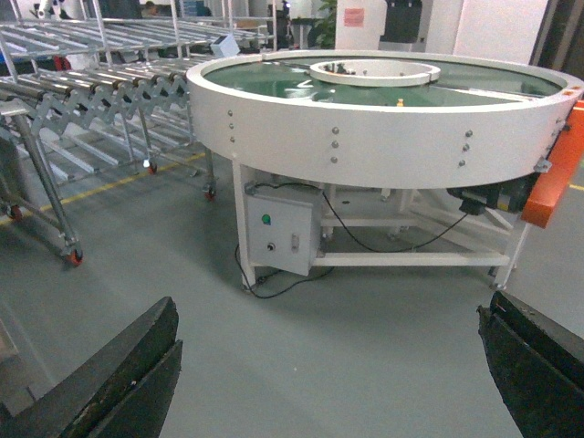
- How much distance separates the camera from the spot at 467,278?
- That's 1.715 m.
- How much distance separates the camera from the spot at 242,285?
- That's 1.673 m.
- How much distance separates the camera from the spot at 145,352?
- That's 0.081 m.
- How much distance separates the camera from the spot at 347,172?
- That's 1.126 m.
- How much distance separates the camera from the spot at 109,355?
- That's 0.075 m.
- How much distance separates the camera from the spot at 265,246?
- That's 1.464 m.
